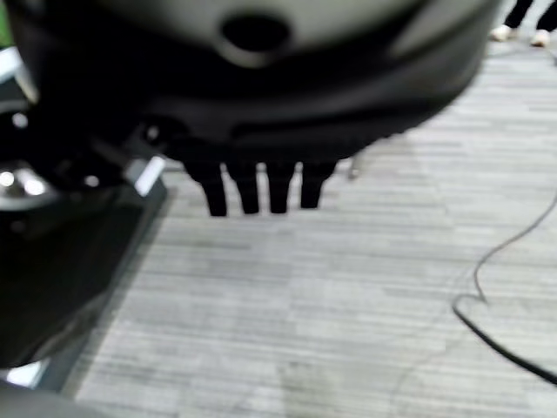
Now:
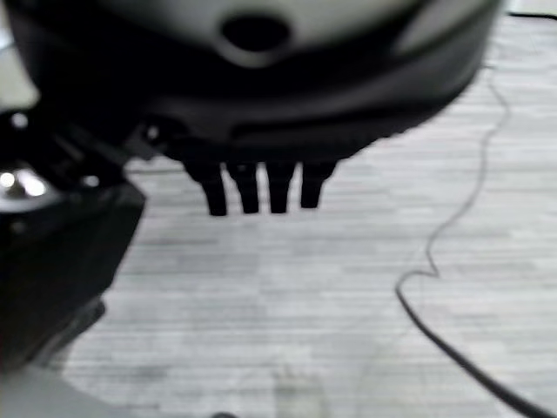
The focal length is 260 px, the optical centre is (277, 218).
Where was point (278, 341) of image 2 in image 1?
[306, 364]
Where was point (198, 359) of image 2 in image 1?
[222, 371]
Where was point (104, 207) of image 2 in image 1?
on the gripper
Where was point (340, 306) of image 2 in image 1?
[379, 334]
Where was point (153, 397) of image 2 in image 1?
[174, 405]
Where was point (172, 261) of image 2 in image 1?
[204, 263]
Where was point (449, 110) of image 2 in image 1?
[521, 115]
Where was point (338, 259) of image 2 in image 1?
[380, 279]
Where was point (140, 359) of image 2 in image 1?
[165, 362]
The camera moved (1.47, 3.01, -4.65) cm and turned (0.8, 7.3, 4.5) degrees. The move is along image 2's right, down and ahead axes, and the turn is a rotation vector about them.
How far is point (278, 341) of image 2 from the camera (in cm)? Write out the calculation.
Match in image 1: (306, 364)
Lens distortion: small
Corrected for the turn = (306, 364) rotated by (-0.8, -7.3, -4.5) degrees = (284, 366)
Parallax in y = 366 - 341 = 25 px
Pixels from centre = 366 - 218 = 148 px
Depth = (focal length * move down - pixels from centre * move ahead) / parallax = (260 * 3.01 - 148 * (-4.65)) / 25 = (782.6 - (-688.2)) / 25 = 1470.8 / 25 = 58.8 cm
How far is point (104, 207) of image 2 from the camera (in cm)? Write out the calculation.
Match in image 1: it moves with the camera, so can't triangulate
Depth ≈ 6.8 cm
